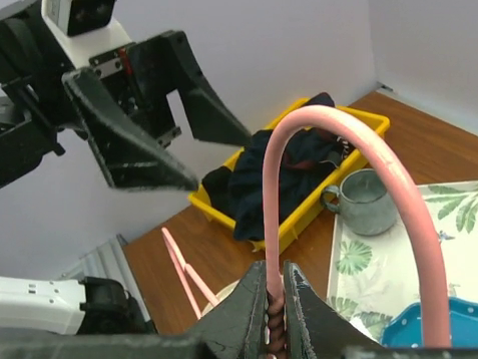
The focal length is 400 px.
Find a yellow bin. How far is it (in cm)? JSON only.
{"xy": [307, 212], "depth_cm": 69.7}
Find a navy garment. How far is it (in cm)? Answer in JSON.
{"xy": [314, 151], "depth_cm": 71.5}
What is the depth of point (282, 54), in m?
0.838
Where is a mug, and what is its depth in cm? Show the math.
Pixel: (367, 209)
Edge pixels: (344, 179), (375, 234)
Apparent span = √((375 − 344)² + (234 − 179)²) = 63 px
Actual span ≈ 10.4 cm
Distance from the camera = focal length × actual span ÷ apparent span = 400 × 10.4 ÷ 63 = 66.0 cm
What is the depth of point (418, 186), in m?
0.704
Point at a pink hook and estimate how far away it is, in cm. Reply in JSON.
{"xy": [331, 119], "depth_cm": 8.6}
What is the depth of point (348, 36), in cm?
90.5
